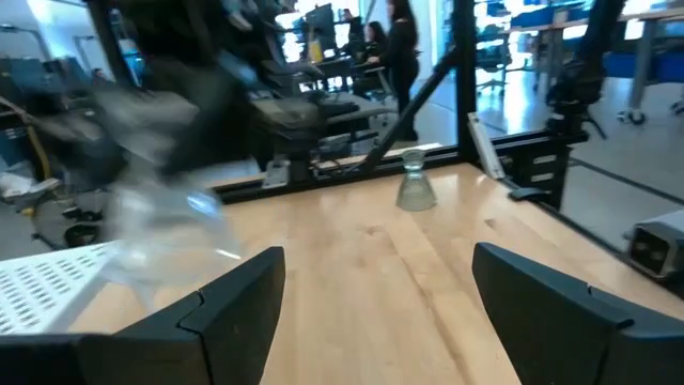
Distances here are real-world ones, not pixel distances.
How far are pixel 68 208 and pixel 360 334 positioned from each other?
2.462 m

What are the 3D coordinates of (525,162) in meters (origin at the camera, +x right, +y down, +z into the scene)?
(0.405, -0.076, 0.771)

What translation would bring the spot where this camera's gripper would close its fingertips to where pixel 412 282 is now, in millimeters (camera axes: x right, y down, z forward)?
(70, 84, 301)

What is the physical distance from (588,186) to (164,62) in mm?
2949

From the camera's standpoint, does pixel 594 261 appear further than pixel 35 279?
Yes

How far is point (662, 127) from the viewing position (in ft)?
11.074

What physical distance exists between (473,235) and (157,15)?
43.4cm

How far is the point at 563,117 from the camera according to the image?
2.508ft

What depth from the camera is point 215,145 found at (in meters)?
0.197

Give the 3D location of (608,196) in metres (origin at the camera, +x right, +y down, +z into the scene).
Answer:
(1.791, 0.001, 2.322)

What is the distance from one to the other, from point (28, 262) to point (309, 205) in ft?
1.387

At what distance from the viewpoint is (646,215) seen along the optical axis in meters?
2.057

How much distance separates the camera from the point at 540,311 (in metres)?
0.075

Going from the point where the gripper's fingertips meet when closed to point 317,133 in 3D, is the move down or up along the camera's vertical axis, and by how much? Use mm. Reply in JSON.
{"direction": "up", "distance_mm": 64}

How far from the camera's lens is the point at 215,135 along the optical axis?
0.196 metres

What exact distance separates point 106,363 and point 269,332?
5.5cm

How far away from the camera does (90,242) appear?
1.975 ft

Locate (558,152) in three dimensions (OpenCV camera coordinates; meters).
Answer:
(0.479, -0.098, 0.770)

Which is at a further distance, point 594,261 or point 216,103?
point 594,261

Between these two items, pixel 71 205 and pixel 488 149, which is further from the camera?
pixel 71 205

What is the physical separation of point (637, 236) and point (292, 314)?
15.02 inches

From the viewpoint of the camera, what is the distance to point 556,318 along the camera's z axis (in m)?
0.070

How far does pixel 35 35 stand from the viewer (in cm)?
412.7

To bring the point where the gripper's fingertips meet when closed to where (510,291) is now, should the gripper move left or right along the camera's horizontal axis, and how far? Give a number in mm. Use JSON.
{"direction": "right", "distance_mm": 31}

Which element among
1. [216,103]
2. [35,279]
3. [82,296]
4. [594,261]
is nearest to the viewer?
[216,103]

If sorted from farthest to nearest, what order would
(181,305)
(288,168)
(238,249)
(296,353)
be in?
(288,168) > (238,249) > (296,353) > (181,305)

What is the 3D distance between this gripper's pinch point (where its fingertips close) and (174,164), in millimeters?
127
